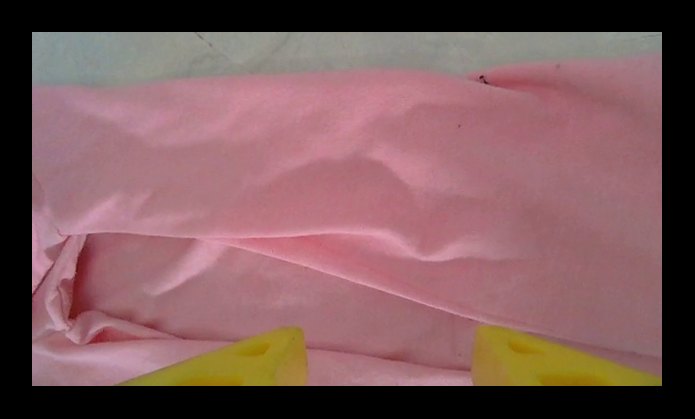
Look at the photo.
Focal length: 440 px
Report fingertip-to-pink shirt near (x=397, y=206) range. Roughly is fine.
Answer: Estimated at 0.08 m.
